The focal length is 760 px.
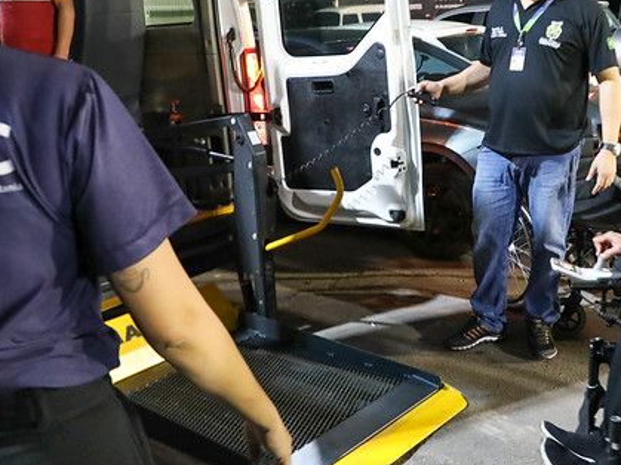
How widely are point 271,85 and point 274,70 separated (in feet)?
0.25

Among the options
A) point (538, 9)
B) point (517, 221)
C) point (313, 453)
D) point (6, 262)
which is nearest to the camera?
point (6, 262)

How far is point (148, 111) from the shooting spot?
4.34 metres

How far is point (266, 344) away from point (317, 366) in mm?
311

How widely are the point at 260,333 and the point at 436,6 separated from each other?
44.0 feet

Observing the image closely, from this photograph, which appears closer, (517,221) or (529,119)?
(529,119)

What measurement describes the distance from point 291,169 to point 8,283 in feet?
9.71

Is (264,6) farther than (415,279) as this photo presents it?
No

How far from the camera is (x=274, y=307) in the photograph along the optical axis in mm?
3742

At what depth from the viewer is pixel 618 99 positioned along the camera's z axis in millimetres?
3281

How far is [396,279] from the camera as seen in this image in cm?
478

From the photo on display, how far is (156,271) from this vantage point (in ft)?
3.64

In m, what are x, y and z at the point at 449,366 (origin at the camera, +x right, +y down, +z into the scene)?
(0.66, 0.63, 3.58)

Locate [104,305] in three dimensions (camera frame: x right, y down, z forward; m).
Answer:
(-0.82, 0.29, 3.19)

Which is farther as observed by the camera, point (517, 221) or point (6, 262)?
point (517, 221)

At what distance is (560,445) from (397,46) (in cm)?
180

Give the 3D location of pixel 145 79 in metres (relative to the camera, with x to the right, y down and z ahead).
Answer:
(-0.93, -0.88, 4.43)

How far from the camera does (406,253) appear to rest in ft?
17.1

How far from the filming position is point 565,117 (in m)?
3.37

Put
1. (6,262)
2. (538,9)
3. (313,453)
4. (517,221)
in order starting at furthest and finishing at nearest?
(517,221)
(538,9)
(313,453)
(6,262)

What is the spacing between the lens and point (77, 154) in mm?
1030

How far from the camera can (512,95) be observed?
3362mm

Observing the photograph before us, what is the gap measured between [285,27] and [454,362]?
185cm
